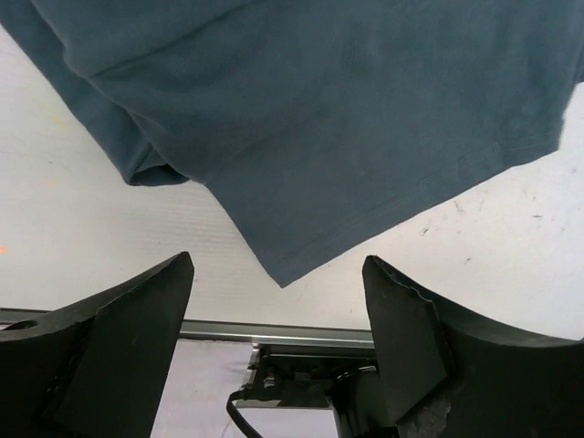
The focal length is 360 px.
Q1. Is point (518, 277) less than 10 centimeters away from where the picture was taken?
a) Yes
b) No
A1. b

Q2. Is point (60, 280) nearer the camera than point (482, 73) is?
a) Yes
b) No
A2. b

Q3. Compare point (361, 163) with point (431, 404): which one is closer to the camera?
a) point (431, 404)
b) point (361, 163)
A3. a

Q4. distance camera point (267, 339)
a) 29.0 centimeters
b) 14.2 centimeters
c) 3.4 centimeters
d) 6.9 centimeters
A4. a

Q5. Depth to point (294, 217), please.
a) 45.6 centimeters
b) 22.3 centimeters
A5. b

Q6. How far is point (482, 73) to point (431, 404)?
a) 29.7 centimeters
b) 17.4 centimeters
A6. b

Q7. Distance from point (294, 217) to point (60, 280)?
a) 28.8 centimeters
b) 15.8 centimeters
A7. b

